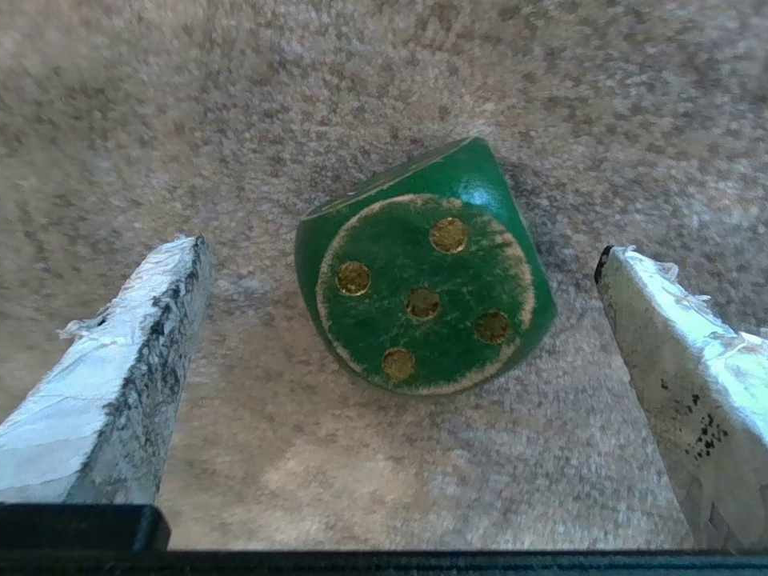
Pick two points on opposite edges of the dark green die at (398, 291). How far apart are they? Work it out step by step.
Real span ≈ 5.0 cm
Edges: (317, 327), (529, 235)
Span in pixels = √((529 - 317)² + (327 - 235)²) = 231 px
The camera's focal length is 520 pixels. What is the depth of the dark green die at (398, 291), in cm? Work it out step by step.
Depth = focal length · real span / span in pixels = 520 · 5.0 / 231 = 11.3 cm
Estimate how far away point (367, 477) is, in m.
0.194
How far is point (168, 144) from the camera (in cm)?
16.2
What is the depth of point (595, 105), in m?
0.140
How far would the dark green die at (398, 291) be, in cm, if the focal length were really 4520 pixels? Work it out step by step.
Depth = focal length · real span / span in pixels = 4520 · 5.0 / 231 = 97.8 cm
